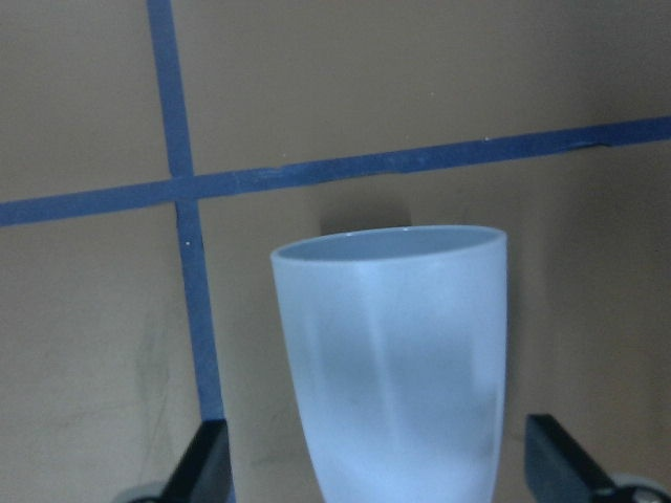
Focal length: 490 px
**Tell me which of pixel 353,359 and pixel 254,71 sits nearer to the lens.
Options: pixel 254,71 | pixel 353,359**
pixel 353,359

**Checking: how far is pixel 648,242 from my camera right now?
Options: 21.0 cm | 32.4 cm**
21.0 cm

**Could you check which is nearer to the camera, pixel 105,405 or pixel 321,391?
Options: pixel 321,391 | pixel 105,405**
pixel 321,391

**What's the depth of pixel 17,405 in this frame?
Options: 38.7 cm | 72.2 cm | 20.7 cm**
20.7 cm

**distance from camera to pixel 55,144?
Options: 7.7 cm | 33.1 cm | 12.5 cm | 20.3 cm**
20.3 cm

